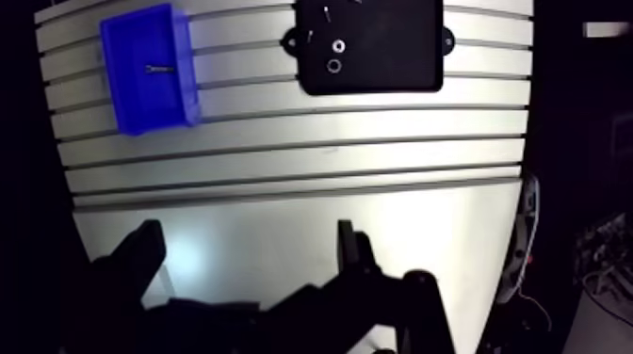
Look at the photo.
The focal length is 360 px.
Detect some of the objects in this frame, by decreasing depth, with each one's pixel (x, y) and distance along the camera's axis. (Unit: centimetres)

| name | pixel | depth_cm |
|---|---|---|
| small metal screw | [333, 66] | 47.1 |
| small metal screw | [338, 46] | 46.2 |
| blue plastic bin | [148, 52] | 45.0 |

